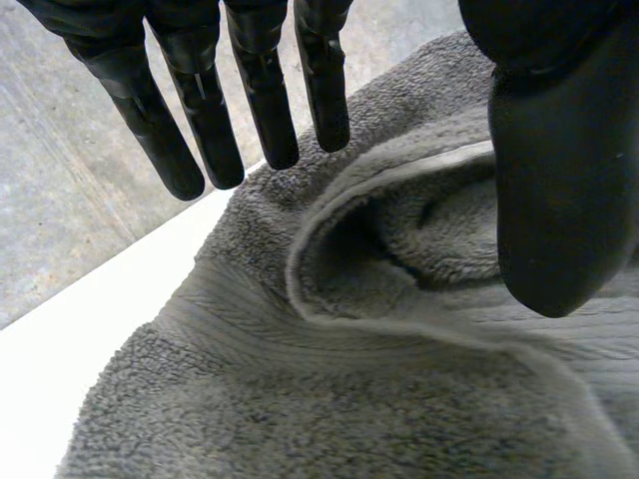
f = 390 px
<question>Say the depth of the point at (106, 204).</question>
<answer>21.6in</answer>
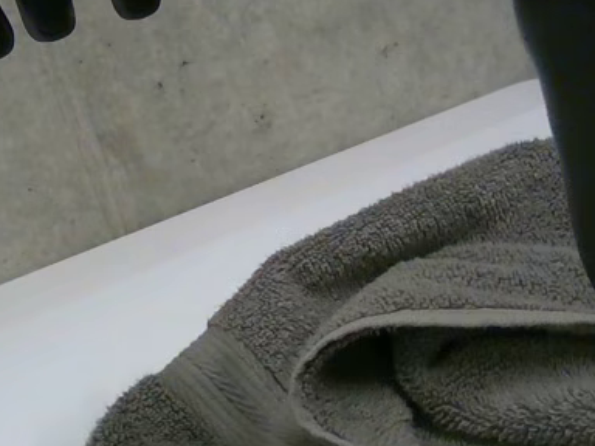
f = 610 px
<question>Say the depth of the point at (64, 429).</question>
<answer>13.5in</answer>
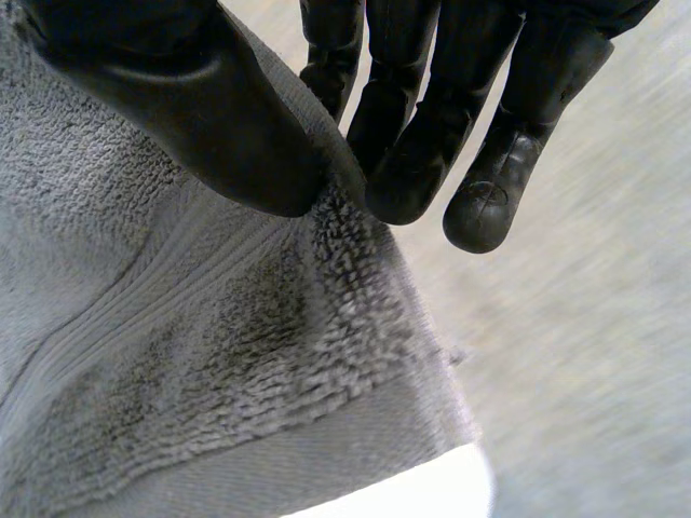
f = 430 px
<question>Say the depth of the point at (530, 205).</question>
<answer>26.0in</answer>
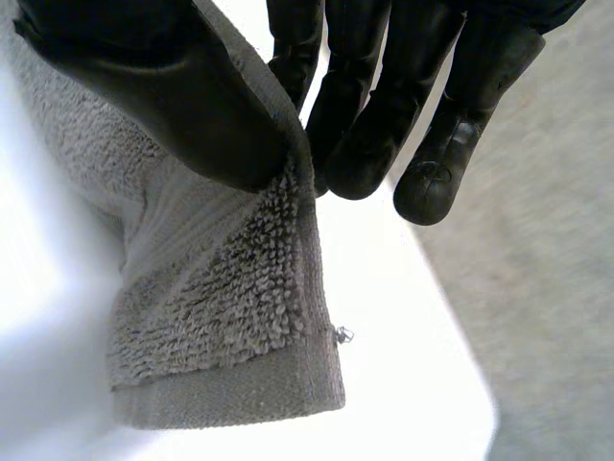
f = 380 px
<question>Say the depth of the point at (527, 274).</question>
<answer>25.5in</answer>
